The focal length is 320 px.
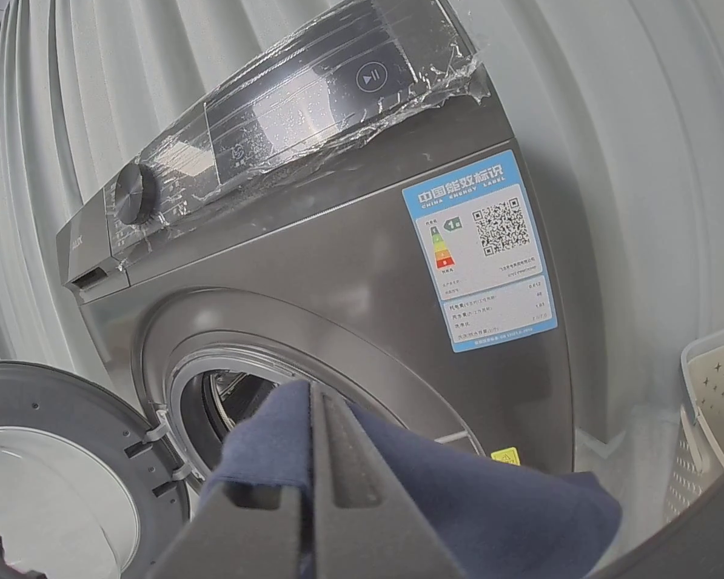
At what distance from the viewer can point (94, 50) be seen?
2.133 ft

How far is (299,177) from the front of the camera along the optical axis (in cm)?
19.0

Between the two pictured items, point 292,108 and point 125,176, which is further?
point 125,176

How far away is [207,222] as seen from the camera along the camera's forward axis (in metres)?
0.227

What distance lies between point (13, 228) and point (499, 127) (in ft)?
6.119

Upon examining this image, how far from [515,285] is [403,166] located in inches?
3.77

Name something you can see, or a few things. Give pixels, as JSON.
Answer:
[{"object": "garment", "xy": [491, 505]}]

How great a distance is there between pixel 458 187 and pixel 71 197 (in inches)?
55.28

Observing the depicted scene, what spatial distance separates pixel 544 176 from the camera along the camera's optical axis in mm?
563

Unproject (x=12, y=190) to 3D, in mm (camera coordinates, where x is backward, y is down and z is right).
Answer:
(-836, -367, -1584)

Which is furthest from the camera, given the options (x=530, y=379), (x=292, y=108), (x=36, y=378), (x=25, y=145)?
(x=25, y=145)

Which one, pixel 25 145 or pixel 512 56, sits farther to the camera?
pixel 25 145

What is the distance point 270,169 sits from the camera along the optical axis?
186mm

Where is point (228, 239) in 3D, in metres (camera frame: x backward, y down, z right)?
(-0.228, -0.037, -0.103)

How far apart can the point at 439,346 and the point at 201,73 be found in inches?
35.60

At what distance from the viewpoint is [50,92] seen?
2.330ft

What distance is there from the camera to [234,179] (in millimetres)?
197

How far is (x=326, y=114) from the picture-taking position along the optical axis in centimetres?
16.5
